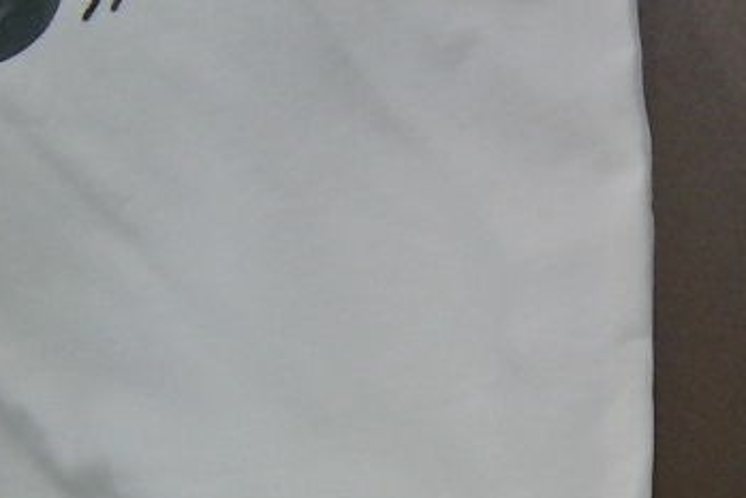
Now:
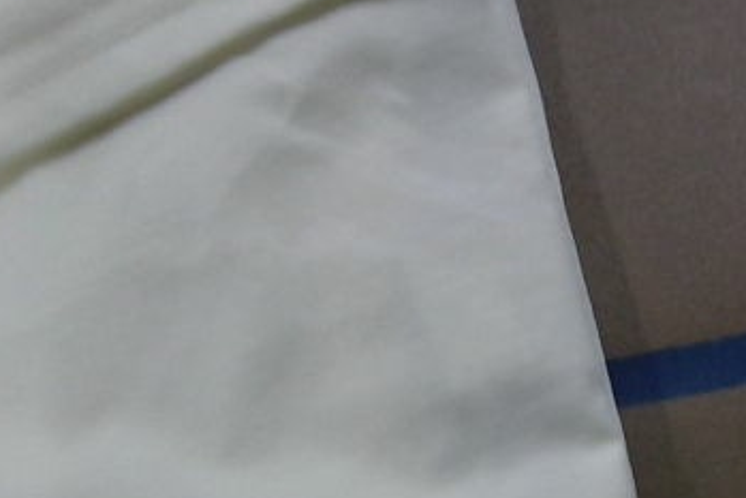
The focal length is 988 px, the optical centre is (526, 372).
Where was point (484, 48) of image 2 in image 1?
out of view
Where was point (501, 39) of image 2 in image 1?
out of view
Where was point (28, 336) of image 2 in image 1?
out of view
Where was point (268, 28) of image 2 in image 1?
out of view
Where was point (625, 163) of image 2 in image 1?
out of view
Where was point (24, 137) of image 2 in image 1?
out of view
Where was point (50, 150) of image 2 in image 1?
out of view
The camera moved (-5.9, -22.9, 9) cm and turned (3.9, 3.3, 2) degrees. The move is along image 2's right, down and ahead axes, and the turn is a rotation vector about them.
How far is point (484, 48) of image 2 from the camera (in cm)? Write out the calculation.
Same point in image 1: out of view, so can't triangulate
Estimated depth ≈ 19.6 cm
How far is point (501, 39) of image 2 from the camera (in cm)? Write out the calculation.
Same point in image 1: out of view, so can't triangulate
Estimated depth ≈ 19.5 cm
